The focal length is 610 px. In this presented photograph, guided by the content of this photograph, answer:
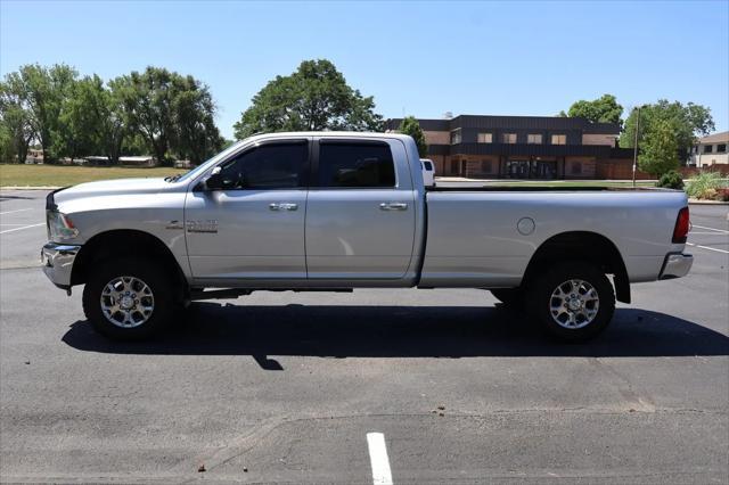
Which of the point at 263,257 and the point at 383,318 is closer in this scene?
the point at 263,257

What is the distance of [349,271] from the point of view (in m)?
6.01

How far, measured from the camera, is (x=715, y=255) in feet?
43.0

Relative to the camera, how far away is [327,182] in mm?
5984

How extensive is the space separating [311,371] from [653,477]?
275 cm

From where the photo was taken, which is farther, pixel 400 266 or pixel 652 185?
pixel 652 185

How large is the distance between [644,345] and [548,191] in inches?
73.1

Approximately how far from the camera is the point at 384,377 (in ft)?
16.8

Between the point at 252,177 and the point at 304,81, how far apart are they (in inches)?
2970

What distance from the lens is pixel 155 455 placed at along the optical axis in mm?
3705

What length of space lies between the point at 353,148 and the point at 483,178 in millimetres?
69008

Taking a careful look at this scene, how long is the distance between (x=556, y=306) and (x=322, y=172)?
271 centimetres

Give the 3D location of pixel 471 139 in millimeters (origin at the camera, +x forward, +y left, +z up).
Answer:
(76188, -13362, 12934)

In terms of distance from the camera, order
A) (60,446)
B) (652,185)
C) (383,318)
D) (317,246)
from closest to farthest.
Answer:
(60,446) < (317,246) < (383,318) < (652,185)

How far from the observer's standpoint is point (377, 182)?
6.02 meters

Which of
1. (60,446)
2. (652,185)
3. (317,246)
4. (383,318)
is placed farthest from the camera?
(652,185)

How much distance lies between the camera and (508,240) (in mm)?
5973

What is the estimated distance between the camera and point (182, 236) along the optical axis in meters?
5.83

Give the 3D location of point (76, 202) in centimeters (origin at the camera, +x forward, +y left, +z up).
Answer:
(584, 276, 39)

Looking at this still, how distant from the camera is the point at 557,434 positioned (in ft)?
13.3

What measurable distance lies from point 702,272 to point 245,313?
825cm

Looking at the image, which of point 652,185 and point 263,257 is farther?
point 652,185

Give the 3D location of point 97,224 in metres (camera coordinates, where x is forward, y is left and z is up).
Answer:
(5.75, 2.53, 0.17)
